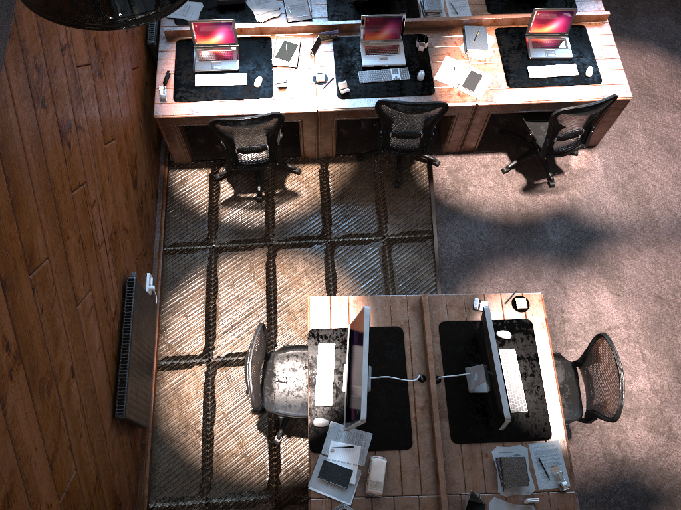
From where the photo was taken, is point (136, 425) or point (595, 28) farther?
point (595, 28)

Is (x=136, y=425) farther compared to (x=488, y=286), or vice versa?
(x=488, y=286)

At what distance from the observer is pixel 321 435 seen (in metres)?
3.92

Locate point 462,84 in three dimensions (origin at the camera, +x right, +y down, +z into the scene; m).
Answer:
(1.06, -1.48, 5.11)

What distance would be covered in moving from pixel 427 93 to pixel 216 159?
207 cm

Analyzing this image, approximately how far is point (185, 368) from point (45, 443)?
1.89 metres

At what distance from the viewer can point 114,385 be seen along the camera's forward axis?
13.1ft

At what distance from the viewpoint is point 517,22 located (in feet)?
17.7

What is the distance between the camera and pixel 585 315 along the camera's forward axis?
509 centimetres

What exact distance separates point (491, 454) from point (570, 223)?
249 cm

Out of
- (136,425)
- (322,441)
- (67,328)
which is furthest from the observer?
(136,425)

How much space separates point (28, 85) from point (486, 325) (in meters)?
2.89

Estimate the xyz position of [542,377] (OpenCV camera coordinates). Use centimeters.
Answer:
(141, 86, 412)

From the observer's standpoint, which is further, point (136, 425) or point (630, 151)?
point (630, 151)

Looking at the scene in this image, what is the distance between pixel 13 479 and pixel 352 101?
3.68 m

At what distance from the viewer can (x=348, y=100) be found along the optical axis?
16.5ft

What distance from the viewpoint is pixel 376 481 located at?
3731 millimetres

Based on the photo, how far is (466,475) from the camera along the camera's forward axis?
385cm

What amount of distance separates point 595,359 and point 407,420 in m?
1.38

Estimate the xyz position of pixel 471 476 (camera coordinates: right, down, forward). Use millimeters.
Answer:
(857, 1447, 3848)

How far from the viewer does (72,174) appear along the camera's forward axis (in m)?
3.46

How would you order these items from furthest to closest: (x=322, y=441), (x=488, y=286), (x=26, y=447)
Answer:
(x=488, y=286) → (x=322, y=441) → (x=26, y=447)

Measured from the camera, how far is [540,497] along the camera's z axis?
3808mm
